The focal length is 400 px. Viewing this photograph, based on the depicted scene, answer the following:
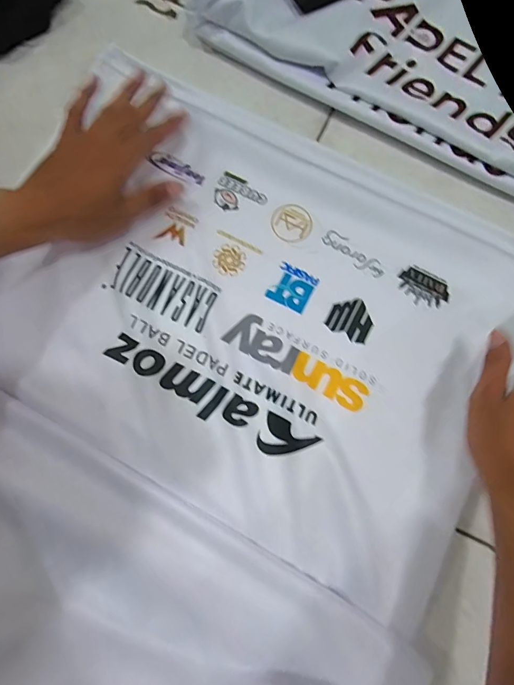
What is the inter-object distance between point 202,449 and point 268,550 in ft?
0.34

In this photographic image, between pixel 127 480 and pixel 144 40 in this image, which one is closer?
pixel 127 480

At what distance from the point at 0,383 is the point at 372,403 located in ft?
1.15

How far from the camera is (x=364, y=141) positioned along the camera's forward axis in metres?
0.42

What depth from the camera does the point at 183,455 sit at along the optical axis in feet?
1.25

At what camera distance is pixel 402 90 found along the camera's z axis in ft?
1.33

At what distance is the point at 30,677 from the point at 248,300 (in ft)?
1.12

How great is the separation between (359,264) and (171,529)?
1.010 ft

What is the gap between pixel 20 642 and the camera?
12.92 inches

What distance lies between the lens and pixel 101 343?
0.40 meters

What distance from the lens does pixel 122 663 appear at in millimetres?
335

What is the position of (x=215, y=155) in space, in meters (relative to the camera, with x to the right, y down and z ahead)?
(-0.044, -0.199, 0.417)

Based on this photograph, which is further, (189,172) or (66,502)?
(189,172)

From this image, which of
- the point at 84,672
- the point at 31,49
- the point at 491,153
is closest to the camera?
the point at 84,672

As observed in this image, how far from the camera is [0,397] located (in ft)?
1.26

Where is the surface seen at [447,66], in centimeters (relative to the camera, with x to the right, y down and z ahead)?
(20.6, -29.9, 41.2)

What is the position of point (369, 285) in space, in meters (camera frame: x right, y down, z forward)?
(0.114, -0.059, 0.401)

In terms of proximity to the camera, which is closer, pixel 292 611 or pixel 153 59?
pixel 292 611

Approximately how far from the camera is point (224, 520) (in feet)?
1.23

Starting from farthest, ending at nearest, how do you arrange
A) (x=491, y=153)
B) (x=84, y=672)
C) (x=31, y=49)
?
(x=31, y=49) > (x=491, y=153) > (x=84, y=672)

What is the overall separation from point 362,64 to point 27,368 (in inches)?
18.07

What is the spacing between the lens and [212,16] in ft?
1.32

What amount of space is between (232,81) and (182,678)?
55.8 cm
